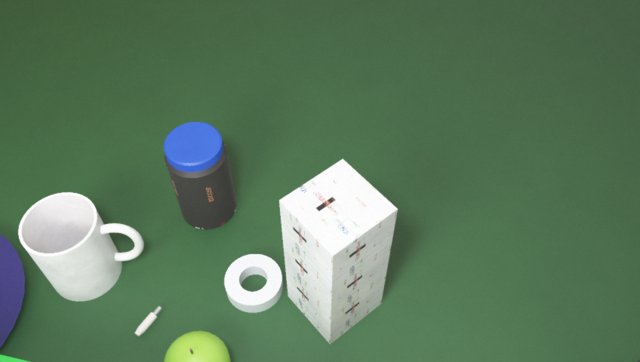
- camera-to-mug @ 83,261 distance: 0.64 m
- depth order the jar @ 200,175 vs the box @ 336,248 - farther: the jar
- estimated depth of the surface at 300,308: 0.68 m
